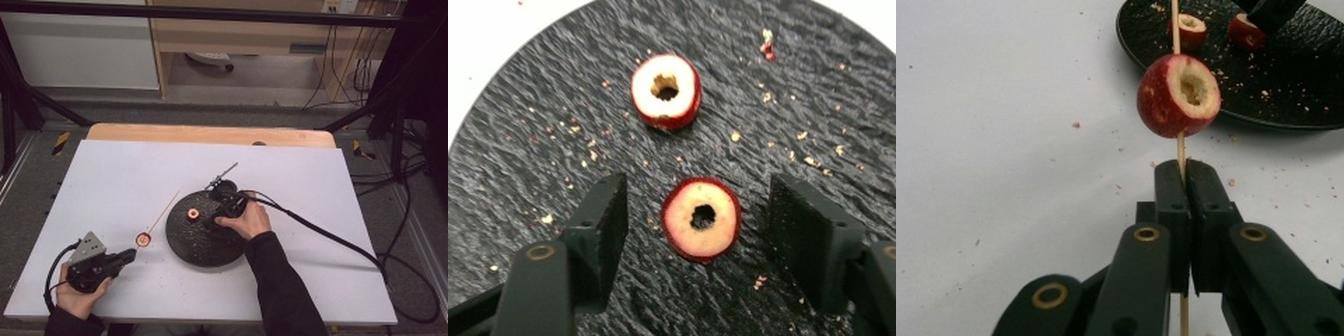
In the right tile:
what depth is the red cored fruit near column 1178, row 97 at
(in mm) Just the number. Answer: 86
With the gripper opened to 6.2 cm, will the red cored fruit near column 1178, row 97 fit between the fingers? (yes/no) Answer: yes
